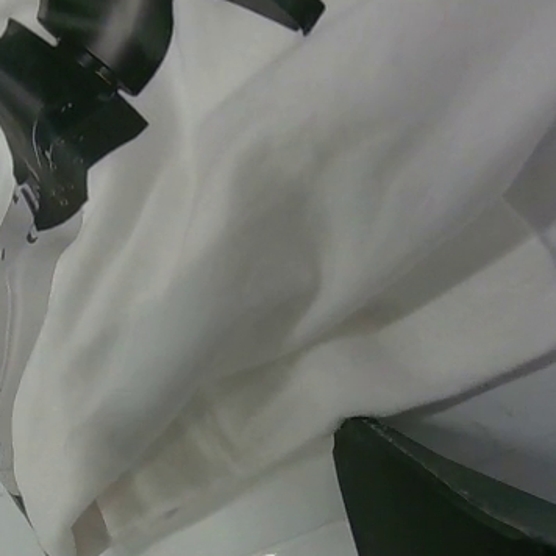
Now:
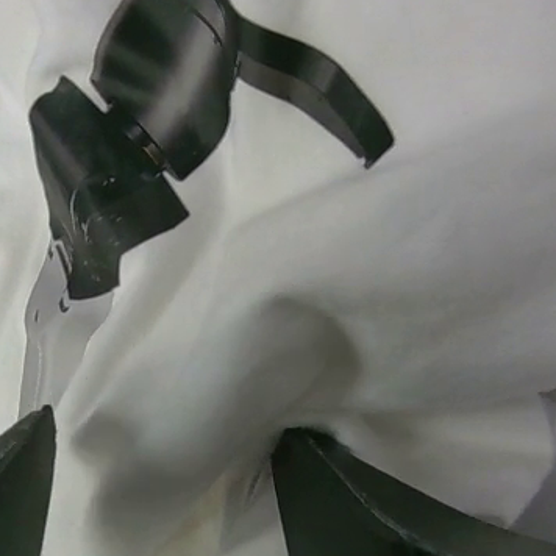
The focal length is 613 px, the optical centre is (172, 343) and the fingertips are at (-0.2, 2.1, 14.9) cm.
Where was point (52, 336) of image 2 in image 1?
[21, 269]
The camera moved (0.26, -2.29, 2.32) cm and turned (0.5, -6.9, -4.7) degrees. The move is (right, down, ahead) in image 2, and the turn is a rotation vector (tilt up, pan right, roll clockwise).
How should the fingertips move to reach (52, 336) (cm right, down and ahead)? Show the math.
In image 1: (21, 269)
Lens distortion: small
Corrected for the turn = (21, 269) rotated by (-0.5, 6.9, 4.7) degrees = (104, 267)
Disparity in y = 267 - 336 = -69 px
Pixels from centre = 267 - 343 = -76 px
Depth = (focal length · move down - pixels from centre · move ahead) / disparity = (613 · (-2.29) - (-76) · 2.32) / (-69) = (-1403.77 - (-176.32)) / (-69) = -1227.45 / (-69) = 17.8 cm
Right of the camera = (x - centre x) · depth / focal length = (52 - 172) · 17.8 / 613 = -3.5 cm
Down from the camera = (y - centre y) · depth / focal length = (336 - 343) · 17.8 / 613 = -0.2 cm
From the fingertips = (right, down, depth) - fingertips = (-3.5, -0.2, 17.8) - (-0.2, 2.1, 14.9) = (-3.3, -2.3, 2.9) cm
Between the fingers? no
